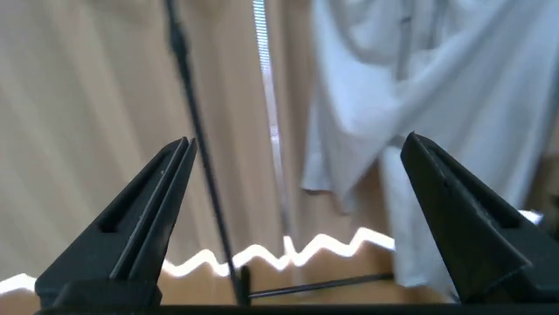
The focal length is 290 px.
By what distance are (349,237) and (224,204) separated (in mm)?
483

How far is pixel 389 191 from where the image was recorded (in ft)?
2.13

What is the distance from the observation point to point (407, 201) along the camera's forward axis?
61.7cm

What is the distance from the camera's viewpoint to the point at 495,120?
0.39m

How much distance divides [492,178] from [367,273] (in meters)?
0.65

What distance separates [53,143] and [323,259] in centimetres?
92.6

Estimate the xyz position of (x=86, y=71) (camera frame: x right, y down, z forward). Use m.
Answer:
(-0.492, -0.224, 0.731)

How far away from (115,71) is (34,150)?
368 millimetres

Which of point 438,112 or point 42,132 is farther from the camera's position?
point 42,132

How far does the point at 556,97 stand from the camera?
0.36 m

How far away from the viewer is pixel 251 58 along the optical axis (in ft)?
2.35

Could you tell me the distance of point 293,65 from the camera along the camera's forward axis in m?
0.74

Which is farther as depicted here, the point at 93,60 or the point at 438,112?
the point at 93,60

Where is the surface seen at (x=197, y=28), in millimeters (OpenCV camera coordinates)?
(-195, -319, 700)

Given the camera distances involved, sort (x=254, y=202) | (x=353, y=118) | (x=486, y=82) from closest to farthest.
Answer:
(x=486, y=82), (x=353, y=118), (x=254, y=202)

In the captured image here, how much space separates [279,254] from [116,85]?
747 millimetres

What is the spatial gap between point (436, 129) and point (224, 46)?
0.54m

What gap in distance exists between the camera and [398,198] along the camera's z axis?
635 millimetres

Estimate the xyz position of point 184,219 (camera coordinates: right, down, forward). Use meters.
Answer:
(-0.321, 0.213, 0.989)

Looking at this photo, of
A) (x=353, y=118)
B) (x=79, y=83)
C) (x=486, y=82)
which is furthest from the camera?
(x=79, y=83)

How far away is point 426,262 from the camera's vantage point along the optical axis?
0.61 meters

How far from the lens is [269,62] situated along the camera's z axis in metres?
0.72
